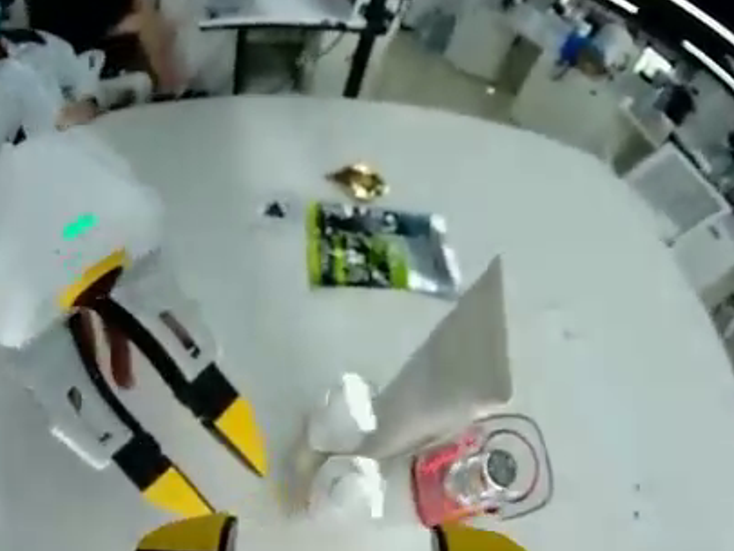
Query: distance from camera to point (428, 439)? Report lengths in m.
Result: 0.157
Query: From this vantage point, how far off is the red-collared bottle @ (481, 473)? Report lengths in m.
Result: 0.121
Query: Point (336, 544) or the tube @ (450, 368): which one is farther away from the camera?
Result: point (336, 544)
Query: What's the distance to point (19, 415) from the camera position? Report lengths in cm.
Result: 19.1
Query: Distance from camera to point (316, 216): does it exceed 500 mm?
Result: nope
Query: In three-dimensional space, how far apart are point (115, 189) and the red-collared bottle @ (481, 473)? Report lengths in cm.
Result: 15.0
